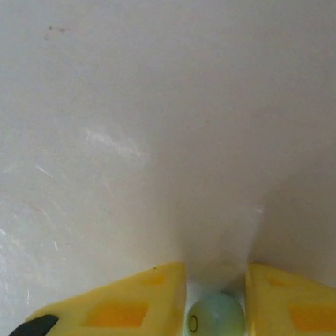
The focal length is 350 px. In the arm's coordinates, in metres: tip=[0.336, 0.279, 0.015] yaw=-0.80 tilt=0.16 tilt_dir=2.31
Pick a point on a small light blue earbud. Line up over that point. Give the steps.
Small light blue earbud: at (214, 328)
Going straight down, the gripper lands at: (215, 279)
Offset right in the image ≈ 0.001 m
Offset up in the image ≈ -0.006 m
Image right, in the arm's axes = (cos(yaw), sin(yaw)) = (cos(-0.80), sin(-0.80)) = (0.697, -0.717)
Image up, in the arm's axes = (-sin(yaw), cos(yaw)) = (0.717, 0.697)
Move = offset right × image right + offset up × image up = 0.001 × (0.697, -0.717) + (-0.006) × (0.717, 0.697) = (-0.004, -0.005) m
New position = tip + move = (0.336, 0.279) + (-0.004, -0.005) = (0.332, 0.274) m
Length of the move = √((-0.004)² + (-0.005)²) = 0.006 m
Lined up already (within 0.02 m)? 0.006 < 0.02, so yes
